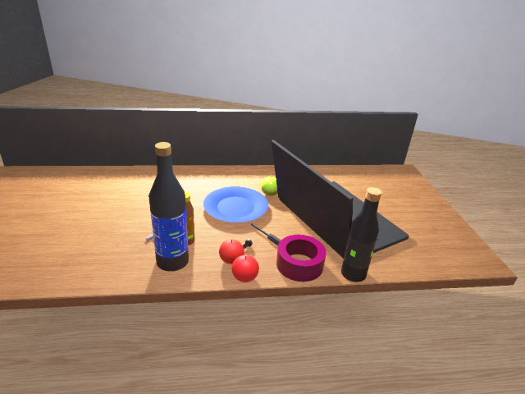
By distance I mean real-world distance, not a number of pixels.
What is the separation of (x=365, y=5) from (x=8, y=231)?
124.17 inches

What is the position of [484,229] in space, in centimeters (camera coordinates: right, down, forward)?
(132.9, 19.4, 233.5)

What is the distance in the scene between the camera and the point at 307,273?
88.5cm

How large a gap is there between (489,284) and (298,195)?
0.518 m

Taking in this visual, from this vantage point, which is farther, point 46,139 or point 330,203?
point 46,139

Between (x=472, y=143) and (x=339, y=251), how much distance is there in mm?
3032

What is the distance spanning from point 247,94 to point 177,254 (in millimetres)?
3209

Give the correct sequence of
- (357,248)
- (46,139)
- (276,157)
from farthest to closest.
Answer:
(46,139)
(276,157)
(357,248)

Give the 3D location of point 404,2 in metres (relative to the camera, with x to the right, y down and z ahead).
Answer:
(1.136, -1.558, 3.130)

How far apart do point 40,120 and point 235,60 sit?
8.923 ft

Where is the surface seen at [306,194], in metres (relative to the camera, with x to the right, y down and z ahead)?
(0.113, -0.005, 1.006)

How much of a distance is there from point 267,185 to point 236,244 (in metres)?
0.301

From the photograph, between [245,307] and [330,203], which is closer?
[330,203]

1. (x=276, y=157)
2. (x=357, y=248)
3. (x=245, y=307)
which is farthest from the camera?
(x=245, y=307)

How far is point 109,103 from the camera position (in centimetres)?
373.1

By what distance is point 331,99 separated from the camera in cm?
368.0

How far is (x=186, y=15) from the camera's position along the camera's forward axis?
363.6cm

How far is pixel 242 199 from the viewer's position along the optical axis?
1.164 m

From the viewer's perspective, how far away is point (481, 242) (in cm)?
106.4

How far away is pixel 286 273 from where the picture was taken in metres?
0.900

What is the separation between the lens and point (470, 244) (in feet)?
3.460

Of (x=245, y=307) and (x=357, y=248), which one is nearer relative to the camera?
(x=357, y=248)

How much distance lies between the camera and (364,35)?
3327mm
